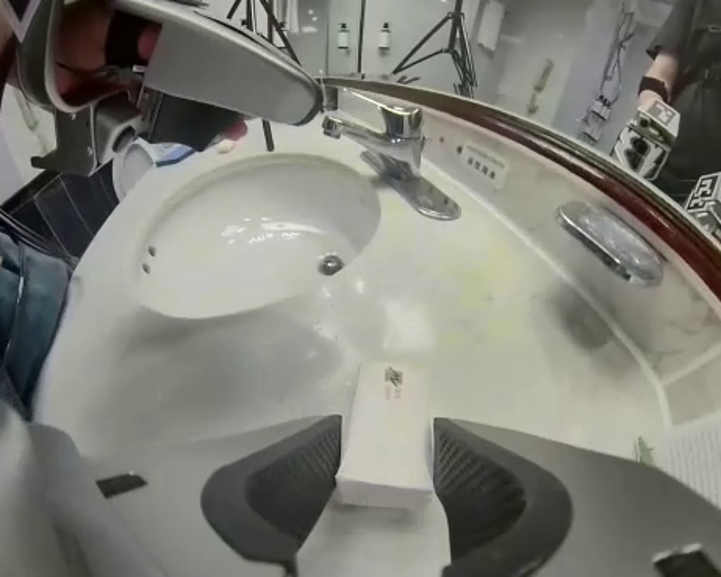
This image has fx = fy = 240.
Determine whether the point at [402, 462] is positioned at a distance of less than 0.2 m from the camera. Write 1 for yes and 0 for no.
1
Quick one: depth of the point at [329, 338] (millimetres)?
It's roughly 166 mm from the lens.
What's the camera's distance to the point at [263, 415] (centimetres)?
About 12.9 cm.
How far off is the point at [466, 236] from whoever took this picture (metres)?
Close to 0.261 m.
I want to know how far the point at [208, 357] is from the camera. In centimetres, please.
About 15.2 cm.
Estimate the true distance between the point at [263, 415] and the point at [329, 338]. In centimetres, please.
That's roughly 6.7 cm.
